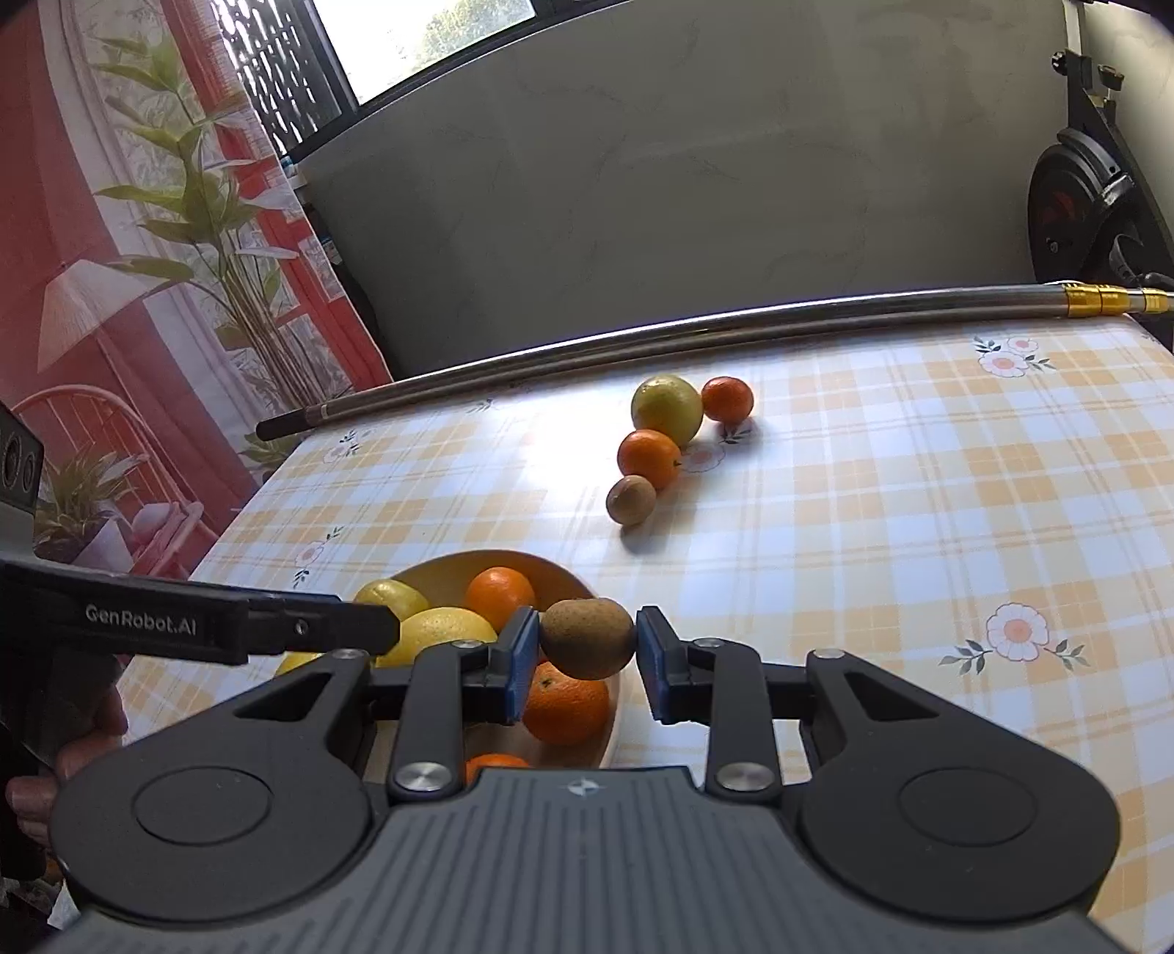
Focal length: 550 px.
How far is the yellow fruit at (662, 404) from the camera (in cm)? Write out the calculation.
Physical size ≈ 4.5 cm
Edge pixels: (635, 392), (701, 422)
Size in the image = √((701 − 635)² + (422 − 392)²) = 72 px
Distance = focal length × physical size / size in the image = 550 × 4.5 / 72 = 34.4 cm
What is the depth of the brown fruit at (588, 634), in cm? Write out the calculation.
Physical size ≈ 2.1 cm
Edge pixels: (588, 599), (588, 679)
Size in the image = 679 − 599 = 80 px
Distance = focal length × physical size / size in the image = 550 × 2.1 / 80 = 14.4 cm
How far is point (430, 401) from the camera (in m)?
0.575
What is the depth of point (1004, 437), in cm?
25.4
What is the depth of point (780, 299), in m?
1.346
